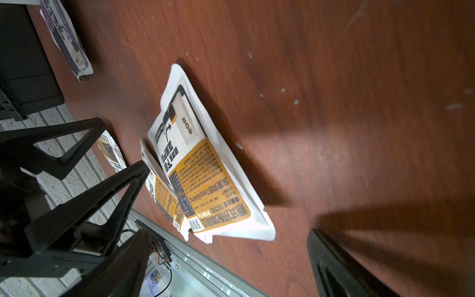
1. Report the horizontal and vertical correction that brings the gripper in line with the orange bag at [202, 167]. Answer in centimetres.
2.1 left and 1.7 up
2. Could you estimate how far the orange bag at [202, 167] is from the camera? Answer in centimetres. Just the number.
12.7
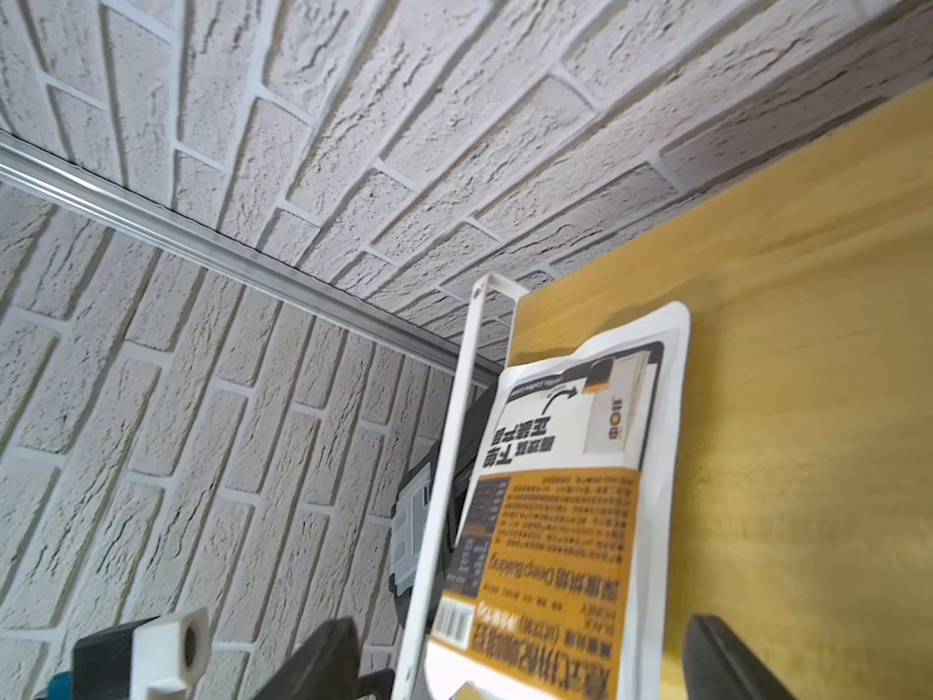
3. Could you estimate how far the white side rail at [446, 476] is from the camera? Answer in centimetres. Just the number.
19.3
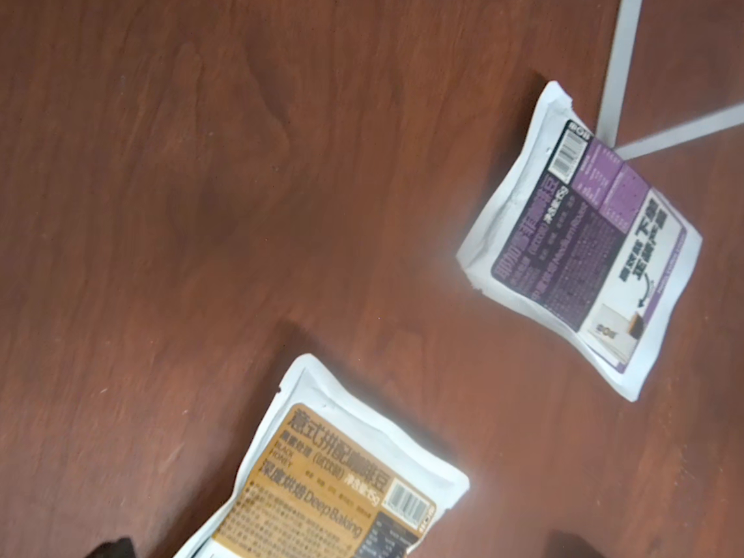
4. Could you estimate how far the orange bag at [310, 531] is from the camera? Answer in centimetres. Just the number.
16.8
